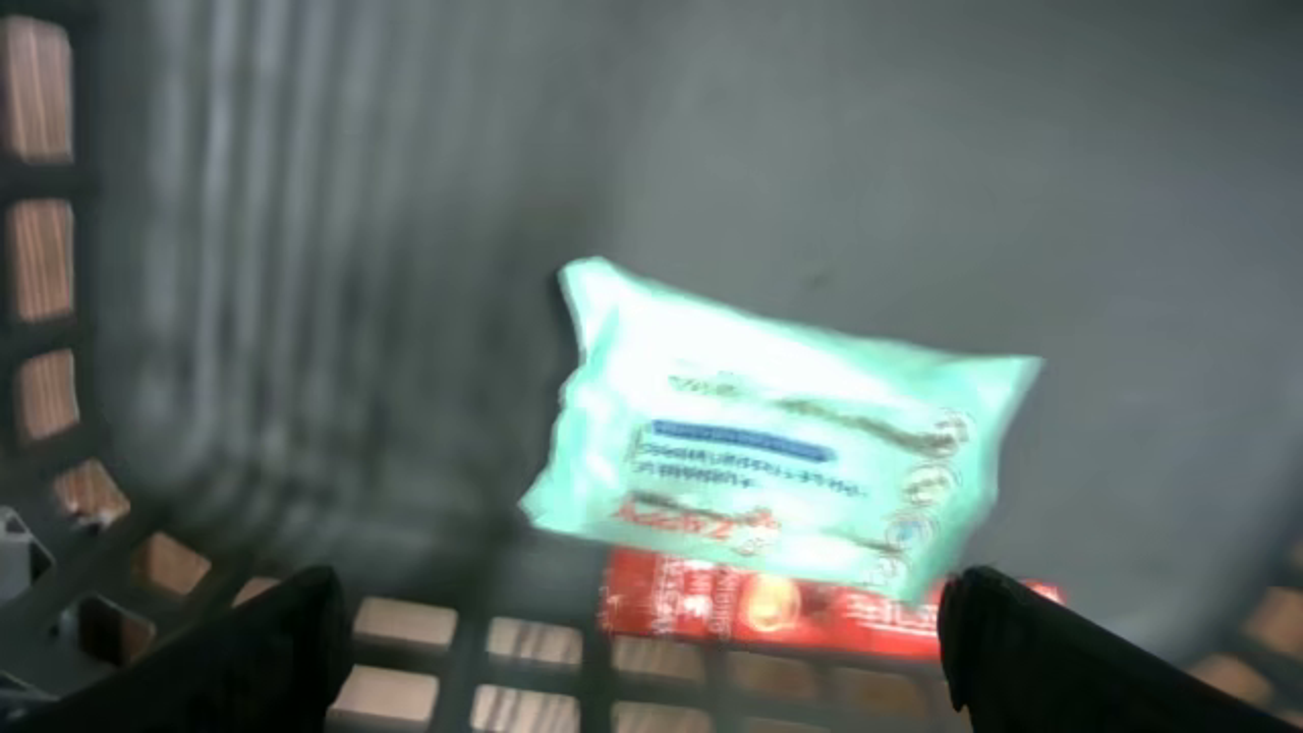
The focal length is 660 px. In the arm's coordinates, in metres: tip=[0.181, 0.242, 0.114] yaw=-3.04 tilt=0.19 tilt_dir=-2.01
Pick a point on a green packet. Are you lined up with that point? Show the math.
Green packet: at (776, 446)
Spot straight below the gripper: (620, 412)
Gap right in the image ≈ 0.041 m
Gap up in the image ≈ -0.010 m
Image right, in the arm's axes = (cos(yaw), sin(yaw)) = (cos(-3.04), sin(-3.04)) = (-0.995, -0.101)
Image up, in the arm's axes = (-sin(yaw), cos(yaw)) = (0.101, -0.995)
Move = gap right * image right + gap up * image up = 0.041 * (-0.995, -0.101) + (-0.010) * (0.101, -0.995) = (-0.042, 0.006) m
Goal = tip + move = (0.181, 0.242) + (-0.042, 0.006) = (0.139, 0.248) m
Length of the move = sqrt((-0.042)^2 + 0.006^2) = 0.042 m
Lined up (within 0.02 m)? 0.042 >= 0.02, so no
